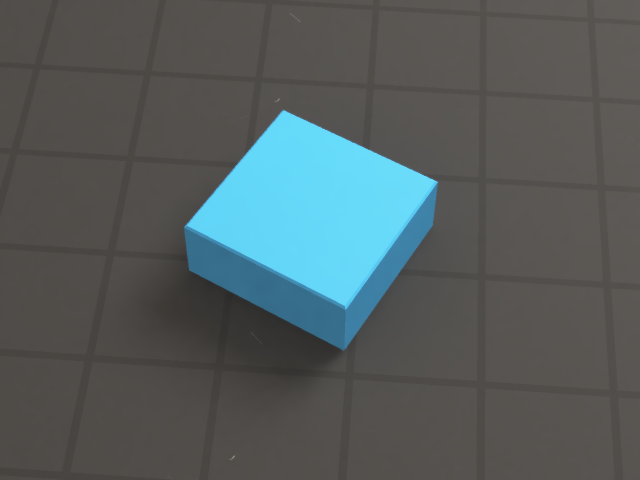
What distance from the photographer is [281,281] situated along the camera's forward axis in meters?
0.462

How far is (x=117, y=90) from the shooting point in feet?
1.789

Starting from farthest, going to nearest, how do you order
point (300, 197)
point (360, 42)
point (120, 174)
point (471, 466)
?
point (360, 42) > point (120, 174) > point (300, 197) > point (471, 466)

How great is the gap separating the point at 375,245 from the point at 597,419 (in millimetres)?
94

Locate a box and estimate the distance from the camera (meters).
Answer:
[311, 228], 0.471 meters

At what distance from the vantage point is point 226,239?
46.8 centimetres

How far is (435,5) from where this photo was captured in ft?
1.887

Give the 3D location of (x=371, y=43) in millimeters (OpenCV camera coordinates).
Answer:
(21, -80, 562)

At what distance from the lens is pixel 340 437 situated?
1.488ft

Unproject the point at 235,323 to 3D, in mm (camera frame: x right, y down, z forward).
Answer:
(-30, 29, 480)

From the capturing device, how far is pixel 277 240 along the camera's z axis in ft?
1.536

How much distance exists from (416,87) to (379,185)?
7.9cm

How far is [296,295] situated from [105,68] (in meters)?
0.148

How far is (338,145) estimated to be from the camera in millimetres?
494

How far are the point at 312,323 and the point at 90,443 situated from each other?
0.278 ft

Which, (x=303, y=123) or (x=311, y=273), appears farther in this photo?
(x=303, y=123)

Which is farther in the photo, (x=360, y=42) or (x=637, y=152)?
(x=360, y=42)

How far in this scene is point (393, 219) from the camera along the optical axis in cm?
47.4
